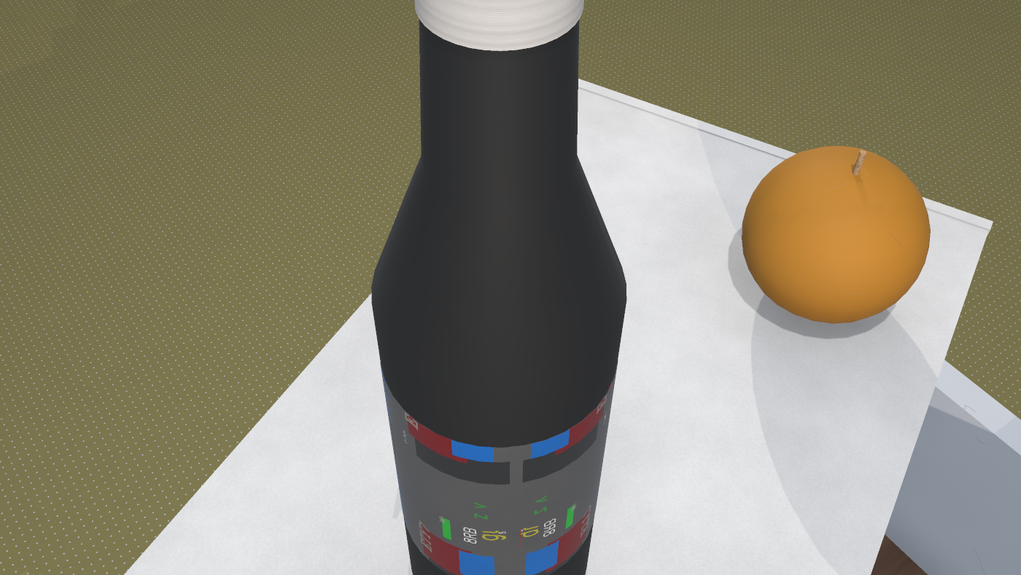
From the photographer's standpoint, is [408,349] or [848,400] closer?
[408,349]

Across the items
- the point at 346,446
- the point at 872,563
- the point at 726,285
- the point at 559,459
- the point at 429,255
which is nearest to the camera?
the point at 429,255

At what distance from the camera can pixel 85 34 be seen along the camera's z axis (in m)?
2.654

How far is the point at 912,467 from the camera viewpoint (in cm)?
61.1

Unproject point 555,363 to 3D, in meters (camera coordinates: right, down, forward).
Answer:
(0.010, 0.016, 0.211)

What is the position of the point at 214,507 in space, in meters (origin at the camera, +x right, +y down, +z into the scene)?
(-0.104, 0.077, 0.346)

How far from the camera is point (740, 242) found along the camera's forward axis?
1.422ft

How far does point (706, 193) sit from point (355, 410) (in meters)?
0.192

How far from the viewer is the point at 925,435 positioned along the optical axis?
0.588 m

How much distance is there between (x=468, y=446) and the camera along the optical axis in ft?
0.755

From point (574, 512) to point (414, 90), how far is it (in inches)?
91.45

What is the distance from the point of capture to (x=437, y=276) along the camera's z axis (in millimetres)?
202

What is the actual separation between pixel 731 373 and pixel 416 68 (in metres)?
2.286

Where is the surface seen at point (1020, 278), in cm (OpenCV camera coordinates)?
(108.8, -1.9, 209.6)

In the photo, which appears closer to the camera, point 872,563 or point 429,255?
point 429,255

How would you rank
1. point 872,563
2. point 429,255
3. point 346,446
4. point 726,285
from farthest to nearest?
point 726,285, point 346,446, point 872,563, point 429,255

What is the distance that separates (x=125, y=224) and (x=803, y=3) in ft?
6.258

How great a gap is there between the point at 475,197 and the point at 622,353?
21.4cm

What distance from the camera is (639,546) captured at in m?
0.337

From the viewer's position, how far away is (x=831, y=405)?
37.6cm

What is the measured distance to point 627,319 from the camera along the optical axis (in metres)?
0.404

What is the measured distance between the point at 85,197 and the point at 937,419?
207.8 centimetres
